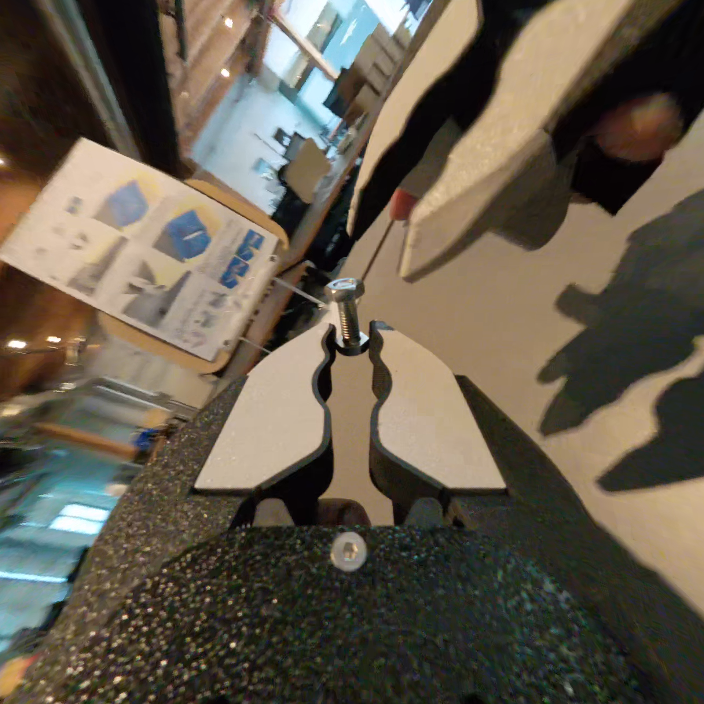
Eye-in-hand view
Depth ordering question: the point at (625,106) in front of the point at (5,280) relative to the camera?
Yes
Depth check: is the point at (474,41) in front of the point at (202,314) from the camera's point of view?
Yes
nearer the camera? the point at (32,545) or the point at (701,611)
The point at (701,611)
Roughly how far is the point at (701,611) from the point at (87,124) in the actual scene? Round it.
214 inches
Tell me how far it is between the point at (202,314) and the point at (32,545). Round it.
284 inches
